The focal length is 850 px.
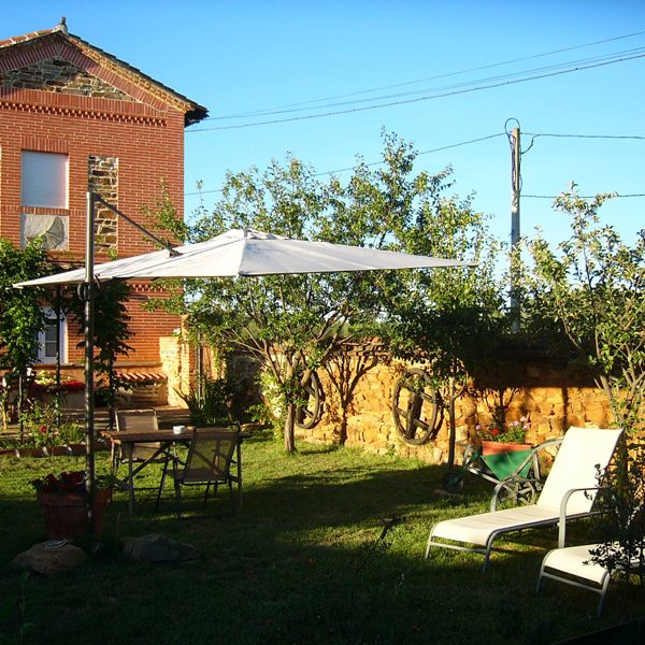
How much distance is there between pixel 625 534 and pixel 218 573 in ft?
9.17

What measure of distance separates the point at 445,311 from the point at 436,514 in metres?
2.53

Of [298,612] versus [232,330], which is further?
[232,330]

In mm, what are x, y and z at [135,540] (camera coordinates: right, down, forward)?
(-1424, 1662, 6523)

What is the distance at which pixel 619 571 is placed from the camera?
507cm

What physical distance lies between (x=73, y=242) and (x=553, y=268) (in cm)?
1200

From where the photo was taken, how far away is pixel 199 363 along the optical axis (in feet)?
52.0

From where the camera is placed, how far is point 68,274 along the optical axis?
8273 mm

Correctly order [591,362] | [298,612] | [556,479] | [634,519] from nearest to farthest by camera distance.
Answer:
1. [298,612]
2. [634,519]
3. [556,479]
4. [591,362]

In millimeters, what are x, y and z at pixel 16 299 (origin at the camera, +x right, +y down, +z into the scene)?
(-4539, -343, 12680)

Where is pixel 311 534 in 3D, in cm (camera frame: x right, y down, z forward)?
(-10, 181, 727)

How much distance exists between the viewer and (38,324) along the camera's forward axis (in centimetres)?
1277

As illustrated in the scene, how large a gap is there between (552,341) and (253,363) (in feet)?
25.0

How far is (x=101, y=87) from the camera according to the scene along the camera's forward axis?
723 inches

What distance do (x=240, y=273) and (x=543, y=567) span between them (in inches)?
114

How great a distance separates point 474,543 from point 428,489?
129 inches

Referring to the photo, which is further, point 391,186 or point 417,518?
point 391,186

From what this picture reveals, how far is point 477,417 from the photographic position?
11.0 metres

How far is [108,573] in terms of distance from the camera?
601 centimetres

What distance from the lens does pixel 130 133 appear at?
18.5 meters

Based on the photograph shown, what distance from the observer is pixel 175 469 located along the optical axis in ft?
27.4

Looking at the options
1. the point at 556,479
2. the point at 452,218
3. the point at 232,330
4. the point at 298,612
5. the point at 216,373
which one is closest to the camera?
the point at 298,612
